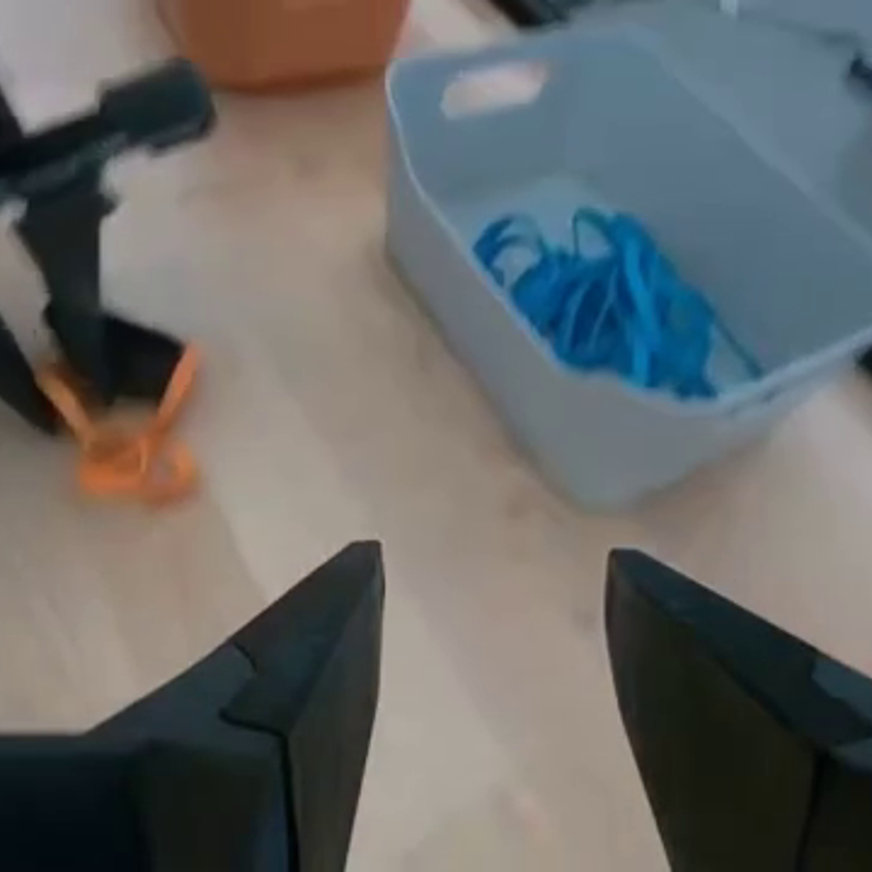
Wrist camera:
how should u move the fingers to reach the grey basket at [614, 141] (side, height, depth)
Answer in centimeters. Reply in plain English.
Roughly 8.0 cm to the right, 5.8 cm up and 32.1 cm forward.
